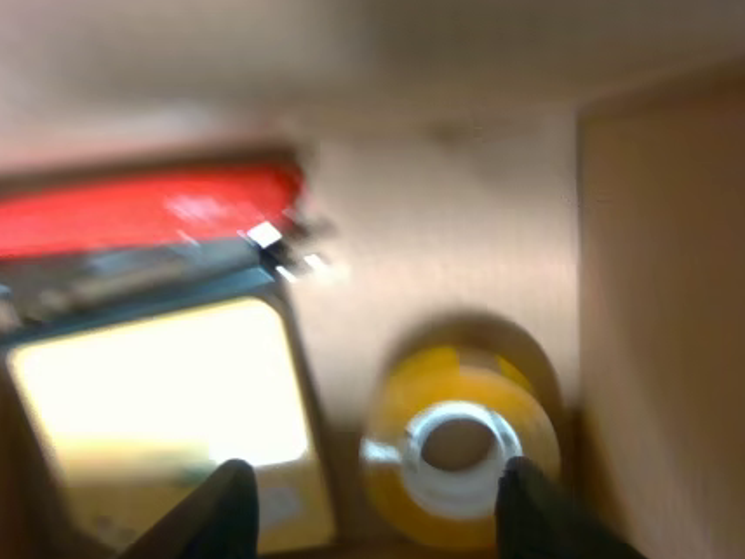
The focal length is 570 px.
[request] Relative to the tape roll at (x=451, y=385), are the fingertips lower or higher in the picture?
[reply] Lower
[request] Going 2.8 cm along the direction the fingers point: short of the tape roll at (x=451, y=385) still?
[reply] Yes
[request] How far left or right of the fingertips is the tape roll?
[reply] Right 2.2 cm
